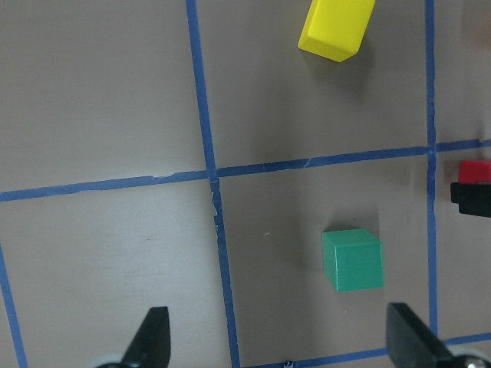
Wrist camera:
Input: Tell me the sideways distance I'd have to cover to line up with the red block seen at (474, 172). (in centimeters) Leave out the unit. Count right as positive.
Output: +23.6
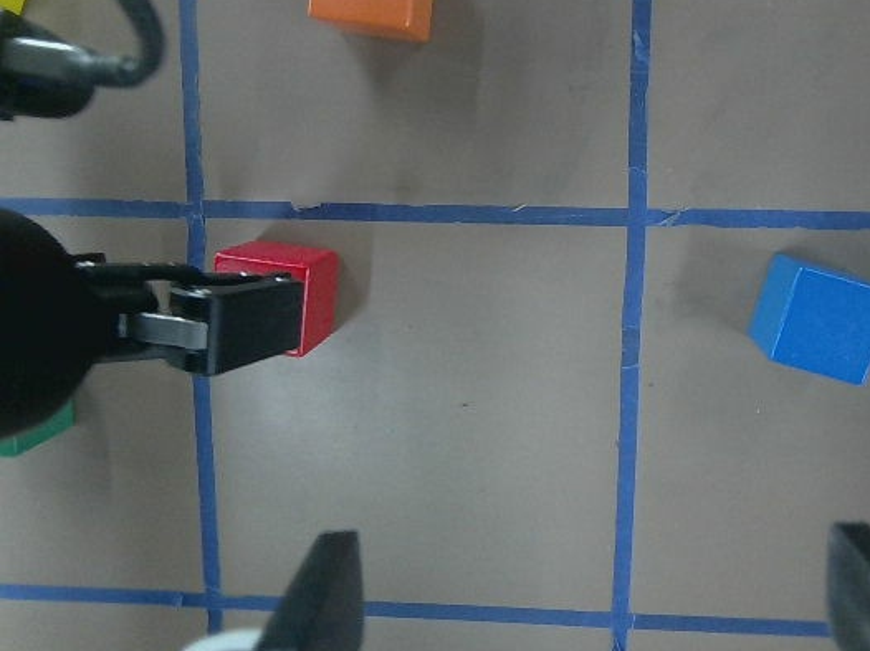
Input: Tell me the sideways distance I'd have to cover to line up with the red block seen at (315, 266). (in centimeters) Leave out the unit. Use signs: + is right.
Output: -12.6
